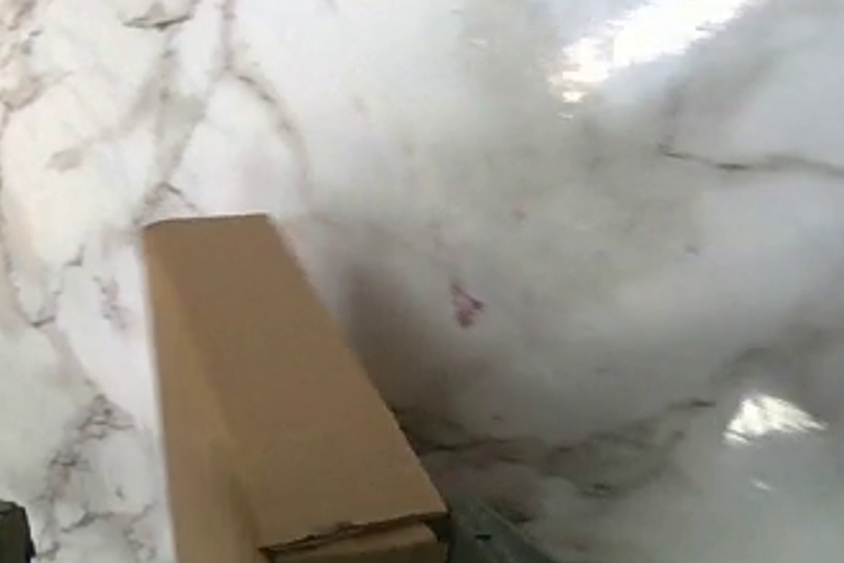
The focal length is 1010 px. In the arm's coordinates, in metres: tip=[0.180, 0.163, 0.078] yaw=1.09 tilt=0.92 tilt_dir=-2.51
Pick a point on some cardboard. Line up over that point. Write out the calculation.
Cardboard: pixel (308, 510)
Where the gripper would land: (246, 519)
Offset right in the image ≈ 0.013 m
Offset up in the image ≈ 0.009 m
Image right, in the arm's axes = (cos(yaw), sin(yaw)) = (cos(1.09), sin(1.09)) = (0.462, 0.887)
Image up, in the arm's axes = (-sin(yaw), cos(yaw)) = (-0.887, 0.462)
Move = offset right × image right + offset up × image up = 0.013 × (0.462, 0.887) + 0.009 × (-0.887, 0.462) = (-0.002, 0.016) m
Target = tip + move = (0.180, 0.163) + (-0.002, 0.016) = (0.178, 0.179) m
Length of the move = √((-0.002)² + 0.016²) = 0.016 m
Already lined up (within 0.02 m)? 0.016 < 0.02, so yes
